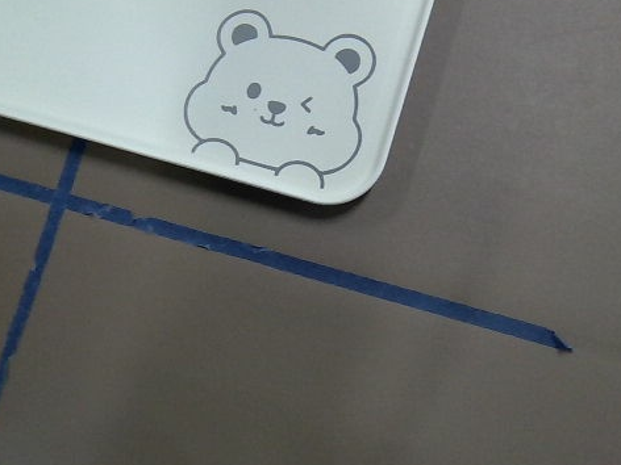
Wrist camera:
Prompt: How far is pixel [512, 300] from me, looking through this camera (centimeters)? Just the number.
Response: 35.1

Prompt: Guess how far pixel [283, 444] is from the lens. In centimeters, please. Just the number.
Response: 34.8

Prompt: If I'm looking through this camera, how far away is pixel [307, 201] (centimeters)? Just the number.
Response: 36.8

